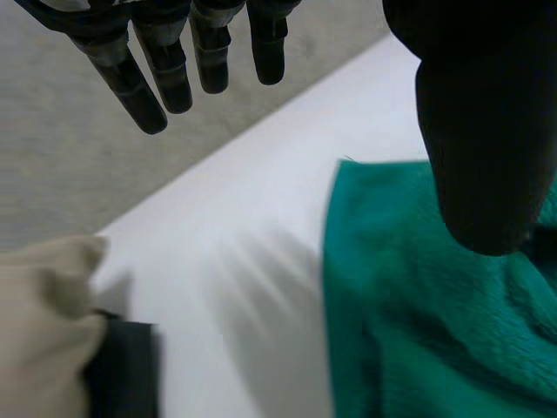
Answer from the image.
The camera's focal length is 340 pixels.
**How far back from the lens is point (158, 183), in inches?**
I'd estimate 24.4 in.

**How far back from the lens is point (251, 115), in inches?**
I'd estimate 25.8 in.

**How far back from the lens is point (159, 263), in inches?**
I'd estimate 15.7 in.

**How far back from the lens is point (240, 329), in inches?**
I'd estimate 10.3 in.

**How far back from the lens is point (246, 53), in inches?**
I'd estimate 24.1 in.

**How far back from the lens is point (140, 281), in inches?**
I'd estimate 15.3 in.

